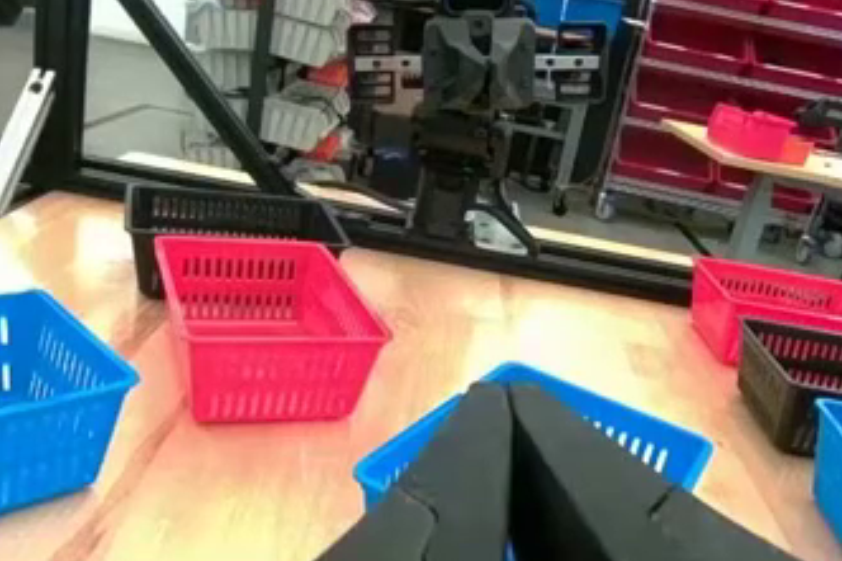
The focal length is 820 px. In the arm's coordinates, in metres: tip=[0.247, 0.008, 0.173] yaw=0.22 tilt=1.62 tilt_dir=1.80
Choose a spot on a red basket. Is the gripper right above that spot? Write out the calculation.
Red basket: at (280, 369)
Spot straight below the gripper: below the picture
Error right in the picture ≈ -0.062 m
Error up in the picture ≈ 0.290 m
Picture right, in the arm's axes = (cos(yaw), sin(yaw)) = (cos(0.22), sin(0.22)) = (0.976, 0.218)
Picture up, in the arm's axes = (-sin(yaw), cos(yaw)) = (-0.218, 0.976)
Move = error right × picture right + error up × picture up = -0.062 × (0.976, 0.218) + 0.290 × (-0.218, 0.976) = (-0.124, 0.270) m
New position = tip + move = (0.247, 0.008) + (-0.124, 0.270) = (0.123, 0.278) m
Distance to move = √((-0.124)² + 0.270²) = 0.297 m
Lined up (within 0.02 m)? 0.297 ≥ 0.02, so no
